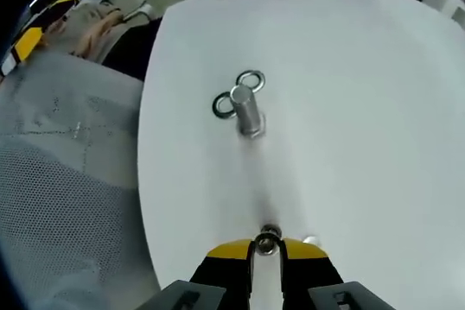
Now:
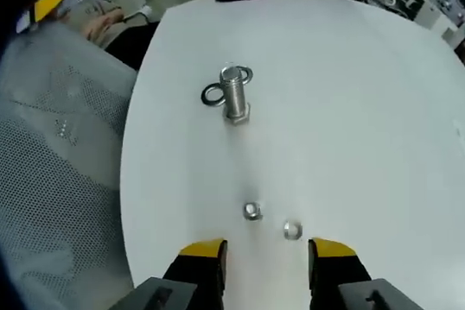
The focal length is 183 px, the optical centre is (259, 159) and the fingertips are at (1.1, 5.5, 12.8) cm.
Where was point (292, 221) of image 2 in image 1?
[307, 230]
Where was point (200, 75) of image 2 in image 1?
[208, 82]
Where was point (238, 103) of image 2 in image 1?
[253, 118]
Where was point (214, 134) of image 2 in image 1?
[228, 146]
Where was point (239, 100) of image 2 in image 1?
[253, 115]
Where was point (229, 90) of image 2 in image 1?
[242, 111]
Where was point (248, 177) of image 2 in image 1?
[264, 190]
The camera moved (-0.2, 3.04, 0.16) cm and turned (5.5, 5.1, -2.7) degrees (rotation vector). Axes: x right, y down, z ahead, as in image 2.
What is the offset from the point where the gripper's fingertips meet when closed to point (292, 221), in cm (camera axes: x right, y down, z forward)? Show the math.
In image 1: (307, 230)
Lens distortion: too large to triangulate
Estimated depth ≈ 16.1 cm
Right of the camera ≈ 3.0 cm
Down from the camera ≈ 5.8 cm
From the fingertips = (right, down, depth) − fingertips = (3.0, 5.8, 16.1) − (1.1, 5.5, 12.8) = (1.9, 0.3, 3.3) cm
Between the fingers? no
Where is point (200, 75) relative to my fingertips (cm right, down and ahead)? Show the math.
In image 1: (208, 82)
Lens distortion: too large to triangulate
Estimated depth ≈ 21.8 cm
Right of the camera ≈ -8.1 cm
Down from the camera ≈ -11.3 cm
From the fingertips = (right, down, depth) − fingertips = (-8.1, -11.3, 21.8) − (1.1, 5.5, 12.8) = (-9.2, -16.8, 9.0) cm
Between the fingers? no
